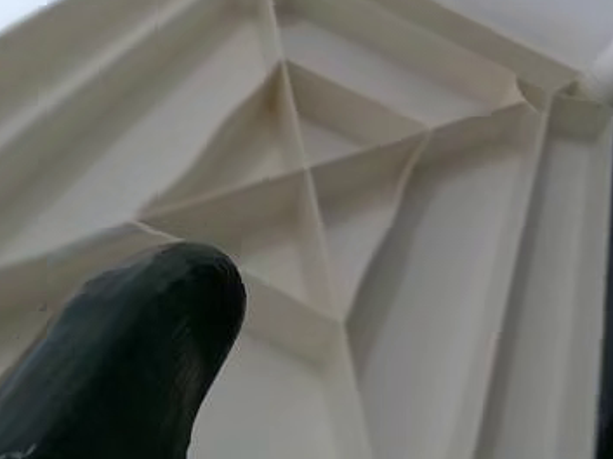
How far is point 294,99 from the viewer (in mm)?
421

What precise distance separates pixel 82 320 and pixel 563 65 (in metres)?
0.529

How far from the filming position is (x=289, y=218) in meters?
0.344

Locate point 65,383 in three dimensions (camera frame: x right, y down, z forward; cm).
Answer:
(-2.2, 1.4, 6.8)

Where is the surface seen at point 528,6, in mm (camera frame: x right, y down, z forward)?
(173, -174, 525)

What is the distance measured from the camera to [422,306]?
0.344 meters

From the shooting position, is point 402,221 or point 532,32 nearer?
point 402,221

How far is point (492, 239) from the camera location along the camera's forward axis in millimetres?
405

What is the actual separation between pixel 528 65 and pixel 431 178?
0.184 metres

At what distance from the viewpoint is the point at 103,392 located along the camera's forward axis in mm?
69

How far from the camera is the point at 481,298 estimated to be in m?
0.362

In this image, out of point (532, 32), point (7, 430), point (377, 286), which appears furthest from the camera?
point (532, 32)

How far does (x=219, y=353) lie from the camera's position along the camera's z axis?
97 millimetres

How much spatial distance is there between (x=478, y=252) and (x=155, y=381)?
333mm

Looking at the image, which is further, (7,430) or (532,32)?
(532,32)

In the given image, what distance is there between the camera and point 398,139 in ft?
1.339

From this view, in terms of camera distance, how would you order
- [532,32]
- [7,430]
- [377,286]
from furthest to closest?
[532,32], [377,286], [7,430]

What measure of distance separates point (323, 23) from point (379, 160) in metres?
0.212

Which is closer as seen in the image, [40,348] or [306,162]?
[40,348]

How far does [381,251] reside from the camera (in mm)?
359

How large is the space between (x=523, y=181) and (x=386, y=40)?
17.2 centimetres

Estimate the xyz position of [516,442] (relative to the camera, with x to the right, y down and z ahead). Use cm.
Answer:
(9.1, 9.2, 30.1)

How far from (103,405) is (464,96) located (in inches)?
20.15
